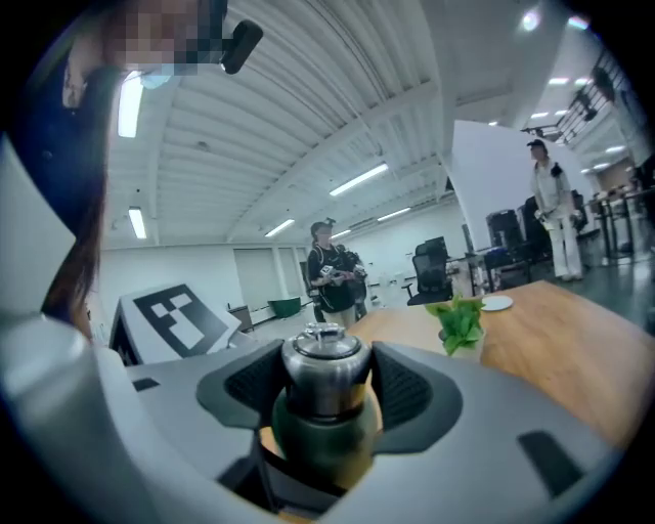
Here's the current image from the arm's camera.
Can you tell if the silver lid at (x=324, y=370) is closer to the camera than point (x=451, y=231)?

Yes

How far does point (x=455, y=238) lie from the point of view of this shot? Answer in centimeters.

About 386.5 cm

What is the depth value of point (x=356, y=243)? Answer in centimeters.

About 511.7 cm

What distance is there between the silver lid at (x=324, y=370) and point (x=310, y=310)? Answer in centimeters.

About 461.4 cm

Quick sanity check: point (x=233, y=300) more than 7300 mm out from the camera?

No

